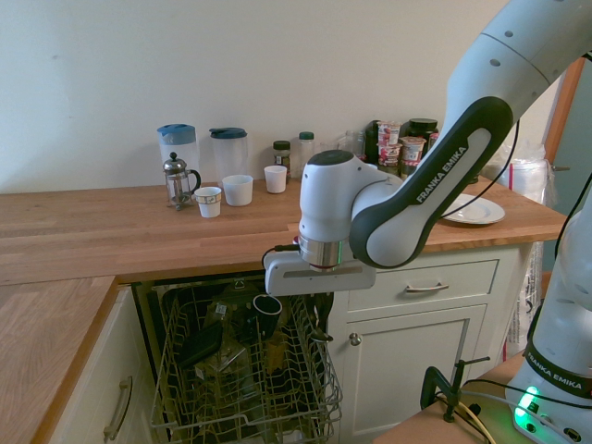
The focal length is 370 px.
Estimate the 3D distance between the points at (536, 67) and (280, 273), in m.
0.458
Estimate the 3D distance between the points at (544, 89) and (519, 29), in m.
0.080
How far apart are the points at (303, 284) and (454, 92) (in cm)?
38.0
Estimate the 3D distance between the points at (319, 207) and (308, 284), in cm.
16.3
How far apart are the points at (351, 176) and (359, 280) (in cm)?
21.2
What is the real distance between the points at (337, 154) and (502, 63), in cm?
23.5
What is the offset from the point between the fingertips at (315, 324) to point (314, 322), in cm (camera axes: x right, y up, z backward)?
-0.5, 0.8, 1.8
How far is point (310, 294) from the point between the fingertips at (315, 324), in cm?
8.7
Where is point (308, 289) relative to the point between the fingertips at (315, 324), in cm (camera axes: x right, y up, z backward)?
-1.7, 8.1, 6.9
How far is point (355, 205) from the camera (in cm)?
54.2
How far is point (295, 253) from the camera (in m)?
0.639
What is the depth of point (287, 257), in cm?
63.1
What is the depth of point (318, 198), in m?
0.556
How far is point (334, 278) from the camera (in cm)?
66.0
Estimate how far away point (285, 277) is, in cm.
64.3
